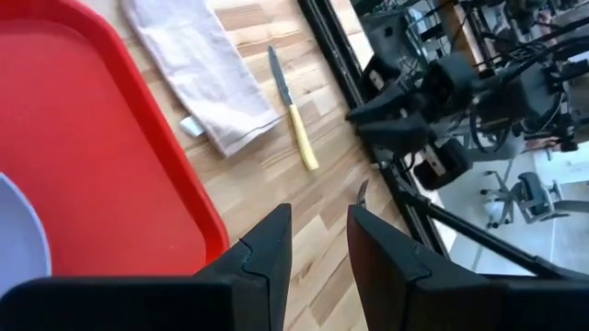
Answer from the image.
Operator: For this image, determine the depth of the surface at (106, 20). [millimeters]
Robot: 329 millimeters
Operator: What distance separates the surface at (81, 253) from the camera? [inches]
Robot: 10.7 inches
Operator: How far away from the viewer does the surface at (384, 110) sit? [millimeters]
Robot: 360 millimeters
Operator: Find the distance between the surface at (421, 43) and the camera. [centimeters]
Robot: 247.4 centimeters
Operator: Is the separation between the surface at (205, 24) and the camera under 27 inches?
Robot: yes
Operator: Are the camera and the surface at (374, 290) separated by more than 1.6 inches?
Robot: yes
